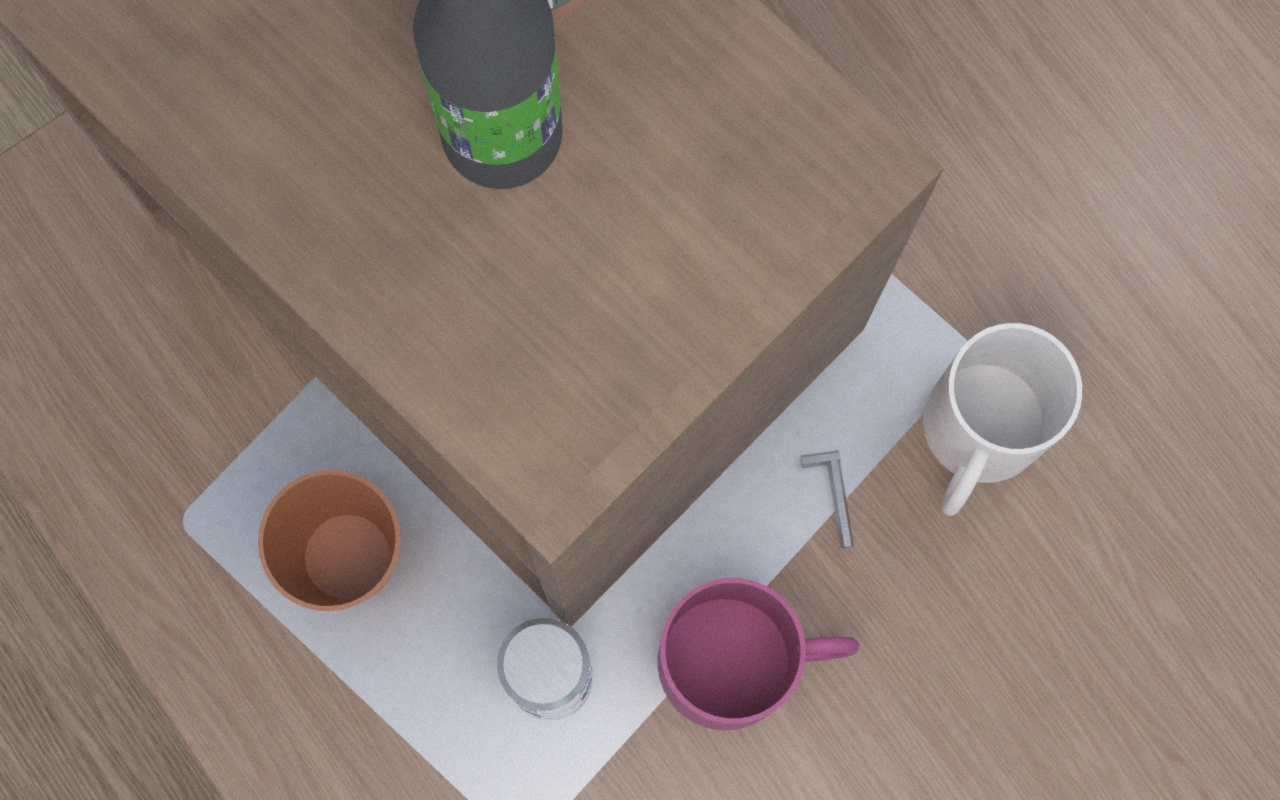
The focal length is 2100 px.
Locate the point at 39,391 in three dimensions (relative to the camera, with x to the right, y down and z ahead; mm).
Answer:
(-390, -6, 1364)

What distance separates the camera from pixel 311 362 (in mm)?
1350

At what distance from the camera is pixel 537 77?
90.2cm

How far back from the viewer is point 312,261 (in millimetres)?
1019

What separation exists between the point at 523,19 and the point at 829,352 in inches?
18.96

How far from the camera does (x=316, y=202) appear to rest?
1.02 meters

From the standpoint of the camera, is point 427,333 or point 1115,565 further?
point 1115,565

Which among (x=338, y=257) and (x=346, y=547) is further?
(x=346, y=547)

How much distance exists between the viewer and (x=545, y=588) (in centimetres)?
119.1

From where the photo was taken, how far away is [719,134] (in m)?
1.03

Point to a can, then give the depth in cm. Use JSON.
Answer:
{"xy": [545, 668], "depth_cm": 119.8}

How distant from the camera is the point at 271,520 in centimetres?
126.7

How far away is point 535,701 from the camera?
119.4 cm

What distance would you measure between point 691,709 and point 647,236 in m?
0.33

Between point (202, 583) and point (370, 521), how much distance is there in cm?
11.4

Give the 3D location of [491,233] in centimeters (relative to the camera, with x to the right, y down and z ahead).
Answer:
(-7.2, -8.1, 102.2)

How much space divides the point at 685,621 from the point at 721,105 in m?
0.41

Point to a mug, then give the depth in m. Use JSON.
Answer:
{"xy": [736, 653], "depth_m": 1.330}

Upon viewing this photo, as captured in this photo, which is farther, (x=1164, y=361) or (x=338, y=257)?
(x=1164, y=361)
